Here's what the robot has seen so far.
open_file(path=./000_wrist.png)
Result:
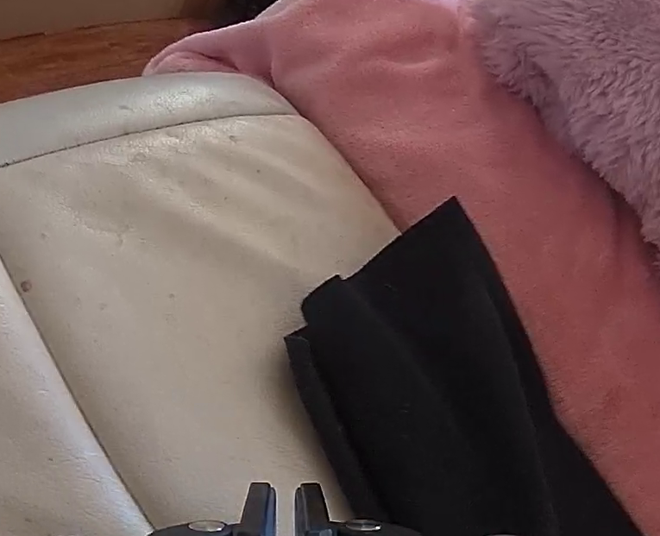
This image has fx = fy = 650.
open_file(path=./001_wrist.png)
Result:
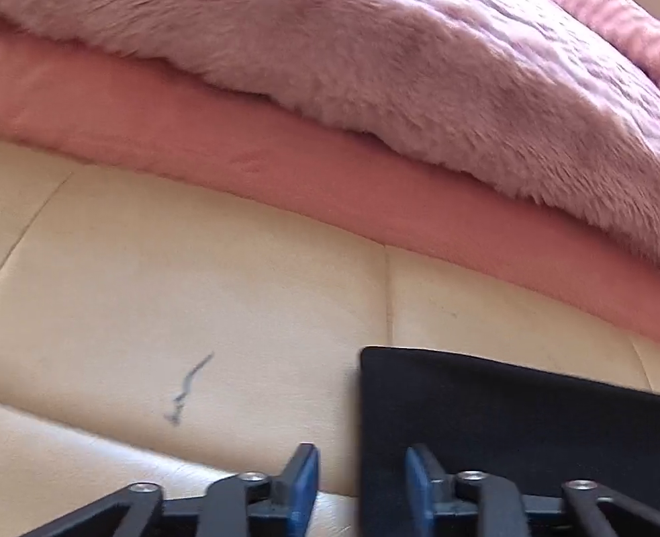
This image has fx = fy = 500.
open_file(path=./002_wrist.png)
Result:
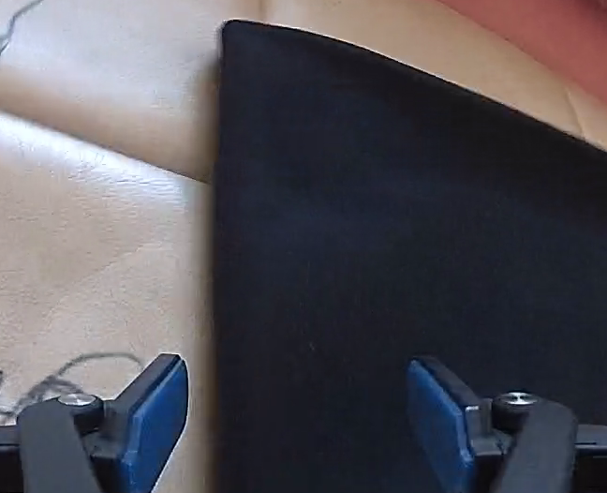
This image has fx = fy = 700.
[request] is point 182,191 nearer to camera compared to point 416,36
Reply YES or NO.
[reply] YES
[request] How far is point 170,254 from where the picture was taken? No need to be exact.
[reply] about 8 inches
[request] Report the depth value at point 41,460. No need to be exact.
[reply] about 3 inches
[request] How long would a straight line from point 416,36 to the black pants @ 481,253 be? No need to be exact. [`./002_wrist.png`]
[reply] about 5 inches
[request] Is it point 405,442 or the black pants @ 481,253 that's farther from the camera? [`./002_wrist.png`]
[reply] the black pants @ 481,253
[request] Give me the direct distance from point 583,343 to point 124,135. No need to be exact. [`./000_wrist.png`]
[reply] about 8 inches
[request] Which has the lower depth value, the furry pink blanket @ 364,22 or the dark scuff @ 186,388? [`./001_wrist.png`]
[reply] the dark scuff
